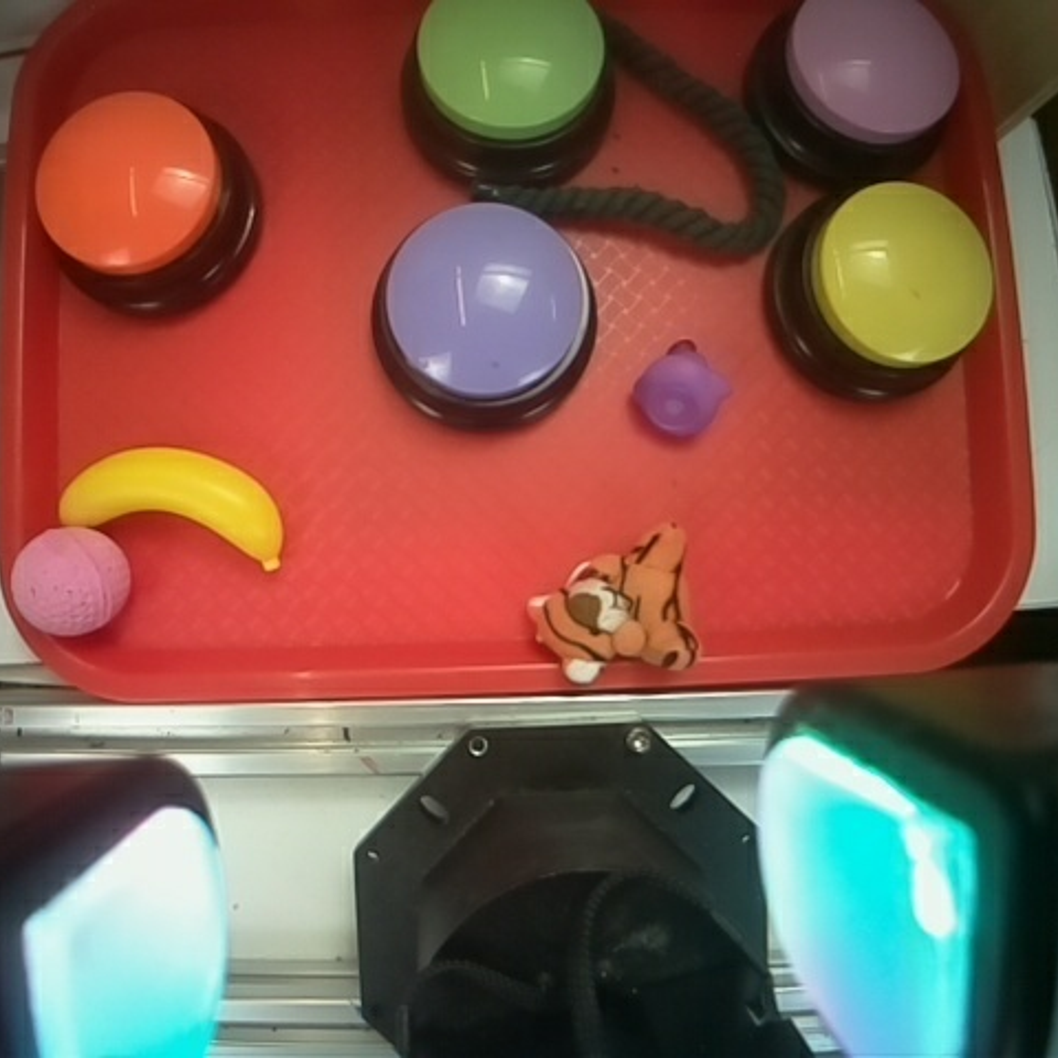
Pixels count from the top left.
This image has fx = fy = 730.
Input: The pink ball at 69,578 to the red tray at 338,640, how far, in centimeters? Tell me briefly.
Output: Between the pink ball at 69,578 and the red tray at 338,640, the distance is 9.7 cm.
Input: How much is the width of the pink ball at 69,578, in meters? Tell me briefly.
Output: The physical width of the pink ball at 69,578 comes out to 0.040 m.
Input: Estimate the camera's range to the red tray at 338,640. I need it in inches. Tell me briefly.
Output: In this image, the depth of the red tray at 338,640 is roughly 11.1 in.
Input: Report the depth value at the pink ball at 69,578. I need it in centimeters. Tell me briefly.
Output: The pink ball at 69,578 has a depth from the camera of 24.8 cm.
